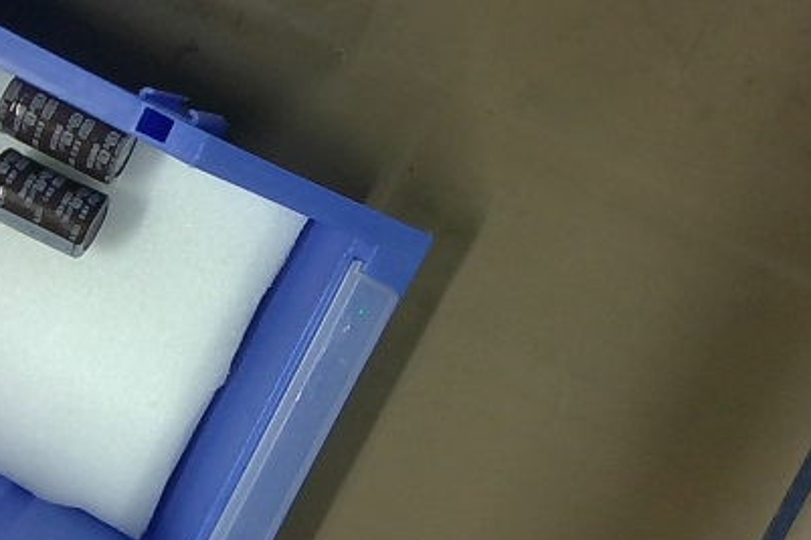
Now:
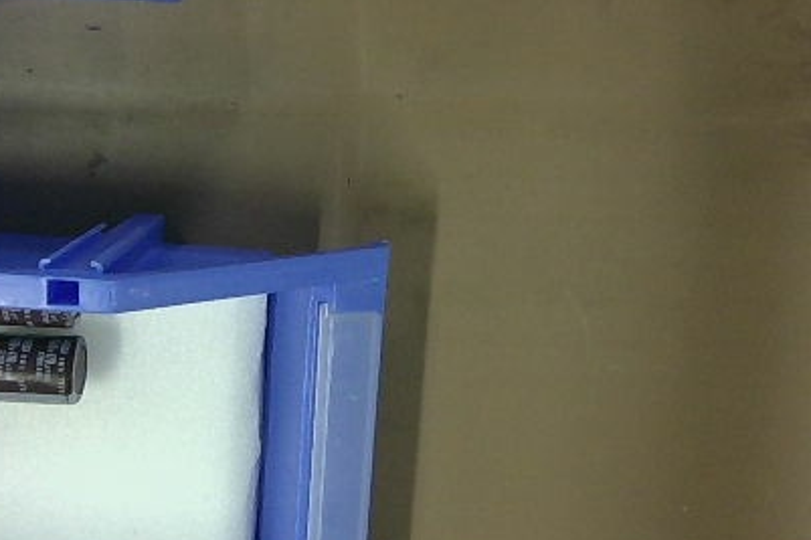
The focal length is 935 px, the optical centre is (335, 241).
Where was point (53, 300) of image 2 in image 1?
[142, 128]
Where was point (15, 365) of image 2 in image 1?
[39, 193]
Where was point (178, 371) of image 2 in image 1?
[185, 271]
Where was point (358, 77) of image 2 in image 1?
[462, 79]
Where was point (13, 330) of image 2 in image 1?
[49, 163]
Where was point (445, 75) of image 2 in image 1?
[540, 112]
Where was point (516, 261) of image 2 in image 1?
[529, 309]
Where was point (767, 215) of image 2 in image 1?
[766, 363]
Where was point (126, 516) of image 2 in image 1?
[68, 390]
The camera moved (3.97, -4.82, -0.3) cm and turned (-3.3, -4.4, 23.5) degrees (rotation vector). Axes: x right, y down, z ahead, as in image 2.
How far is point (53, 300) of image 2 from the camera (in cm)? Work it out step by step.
Same point in image 1: (142, 128)
Lens distortion: small
Without the rotation = (142, 128) rotated by (3.3, 4.4, -23.5) degrees = (173, 148)
Shift in y = 148 - 300 = -152 px
Pixels from centre = 148 - 241 = -93 px
Depth = (focal length * move down - pixels from centre * move ahead) / shift = (935 * (-4.82) - (-93) * (-0.3)) / (-152) = (-4506.7 - 27.9) / (-152) = -4534.6 / (-152) = 29.8 cm
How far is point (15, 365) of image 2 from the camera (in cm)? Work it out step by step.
Same point in image 1: (39, 193)
Lens distortion: small
Without the rotation = (39, 193) rotated by (3.3, 4.4, -23.5) degrees = (109, 247)
Shift in y = 247 - 365 = -118 px
Pixels from centre = 247 - 241 = 6 px
Depth = (focal length * move down - pixels from centre * move ahead) / shift = (935 * (-4.82) - 6 * (-0.3)) / (-118) = (-4506.7 - (-1.8)) / (-118) = -4504.9 / (-118) = 38.2 cm
